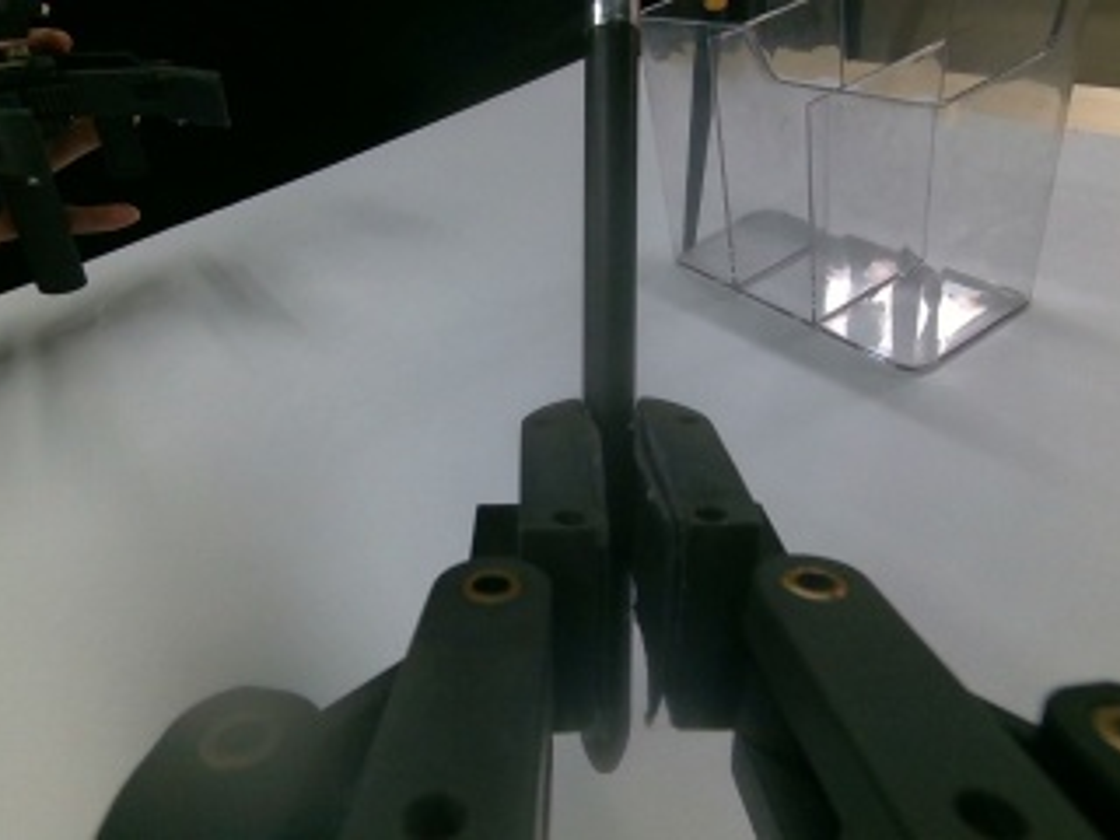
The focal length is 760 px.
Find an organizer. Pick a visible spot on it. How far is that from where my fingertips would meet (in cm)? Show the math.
Where the fingertips would meet: pixel (604, 463), depth ≈ 11.2 cm
Organizer: pixel (859, 117), depth ≈ 20.3 cm
Ahead = object depth - fingertip depth = 20.3 - 11.2 = 9.1 cm
Right of the fingertips ≈ 7.6 cm
Down from the fingertips ≈ -8.8 cm
Distance = sqrt(ahead^2 + right^2 + down^2) = sqrt(9.1^2 + 7.6^2 + (-8.8)^2) = 14.8 cm
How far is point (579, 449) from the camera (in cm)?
8.4
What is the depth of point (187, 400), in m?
0.338
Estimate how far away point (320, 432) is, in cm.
29.3
